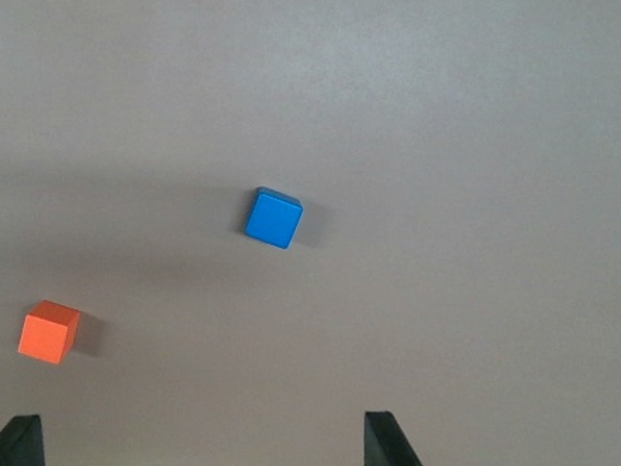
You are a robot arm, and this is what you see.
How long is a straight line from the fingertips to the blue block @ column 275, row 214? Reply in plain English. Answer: The separation between the fingertips and the blue block @ column 275, row 214 measures 0.43 m.
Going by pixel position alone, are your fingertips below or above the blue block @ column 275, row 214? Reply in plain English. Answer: In the frame, the fingertips are below the blue block @ column 275, row 214.
